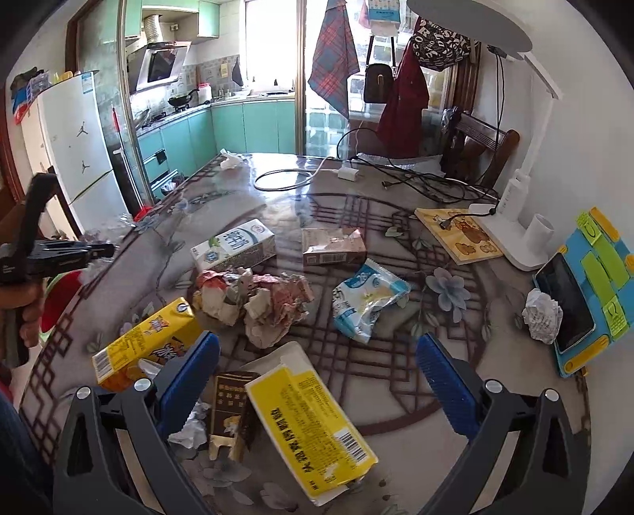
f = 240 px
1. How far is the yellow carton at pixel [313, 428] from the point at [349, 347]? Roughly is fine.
0.11 m
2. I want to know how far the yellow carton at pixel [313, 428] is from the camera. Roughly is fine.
0.15 m
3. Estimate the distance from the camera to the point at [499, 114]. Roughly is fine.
0.49 m
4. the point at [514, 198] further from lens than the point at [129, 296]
Yes
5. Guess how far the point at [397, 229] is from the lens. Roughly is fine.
0.41 m
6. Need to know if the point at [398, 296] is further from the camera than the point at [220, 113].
No
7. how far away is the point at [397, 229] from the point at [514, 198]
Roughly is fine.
0.30 m
